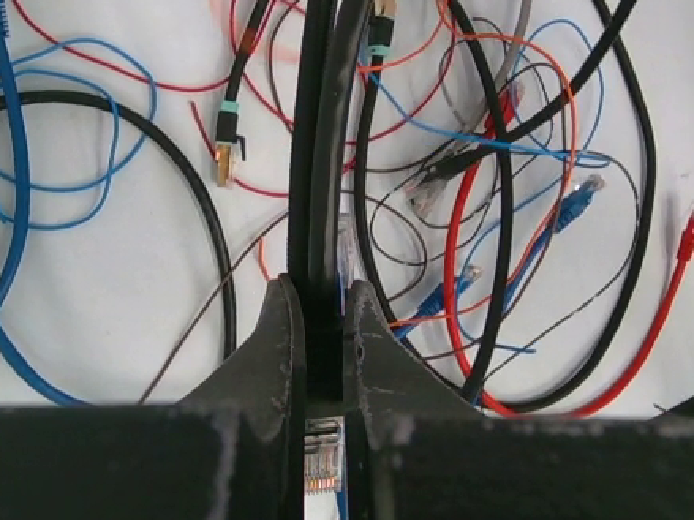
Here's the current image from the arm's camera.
If you measured from the camera, would the surface at (693, 176) or the surface at (8, 315) be closer?
the surface at (8, 315)
Let me check the distance from the surface at (690, 97) to the surface at (392, 218). Give it in centimeters.
25.9 cm
Tell me the depth offset from the surface at (169, 86) to the surface at (422, 128). Give it in centimeters.
5.8 cm
